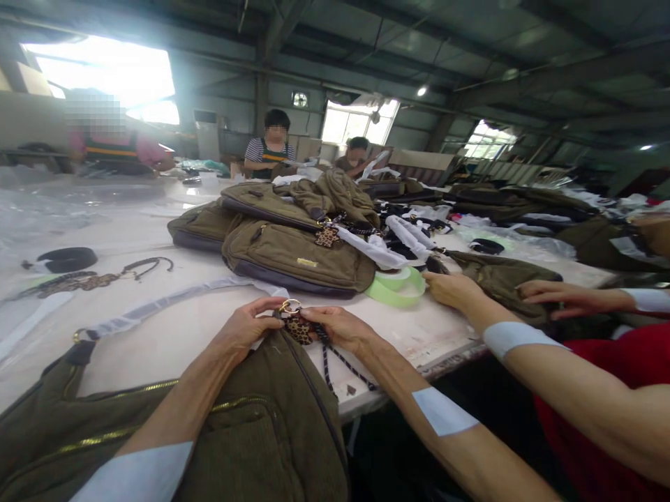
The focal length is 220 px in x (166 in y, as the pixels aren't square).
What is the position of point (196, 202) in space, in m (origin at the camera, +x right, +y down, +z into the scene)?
(-0.671, -0.311, 0.946)

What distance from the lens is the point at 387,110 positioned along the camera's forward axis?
6.88m

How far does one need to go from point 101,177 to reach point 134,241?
97.2 centimetres

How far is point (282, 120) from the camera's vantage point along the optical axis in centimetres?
158.2

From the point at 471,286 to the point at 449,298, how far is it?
54mm

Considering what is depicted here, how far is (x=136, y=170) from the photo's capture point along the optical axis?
111.7cm

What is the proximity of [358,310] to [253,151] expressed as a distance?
181.3cm

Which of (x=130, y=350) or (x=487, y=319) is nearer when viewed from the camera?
(x=130, y=350)

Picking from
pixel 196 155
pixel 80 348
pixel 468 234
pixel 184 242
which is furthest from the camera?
pixel 196 155

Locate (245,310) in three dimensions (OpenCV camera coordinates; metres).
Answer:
(-0.134, 0.117, 0.305)

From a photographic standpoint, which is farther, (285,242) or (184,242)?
(184,242)

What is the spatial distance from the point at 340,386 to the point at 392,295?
0.825 feet

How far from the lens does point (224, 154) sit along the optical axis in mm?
5951

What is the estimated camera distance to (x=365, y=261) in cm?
51.1

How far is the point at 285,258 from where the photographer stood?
42.6 centimetres

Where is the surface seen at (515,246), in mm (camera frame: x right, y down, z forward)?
(679, -25, 977)

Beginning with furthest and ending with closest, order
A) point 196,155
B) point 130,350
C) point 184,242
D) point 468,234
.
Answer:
point 196,155 > point 468,234 > point 184,242 > point 130,350

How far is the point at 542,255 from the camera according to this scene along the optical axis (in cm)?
89.3

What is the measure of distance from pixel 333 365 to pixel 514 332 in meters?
0.27

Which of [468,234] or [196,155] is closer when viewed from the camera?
[468,234]

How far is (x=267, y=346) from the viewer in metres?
0.29

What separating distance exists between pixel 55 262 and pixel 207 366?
0.52m

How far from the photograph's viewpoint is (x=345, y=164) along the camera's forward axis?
7.013ft
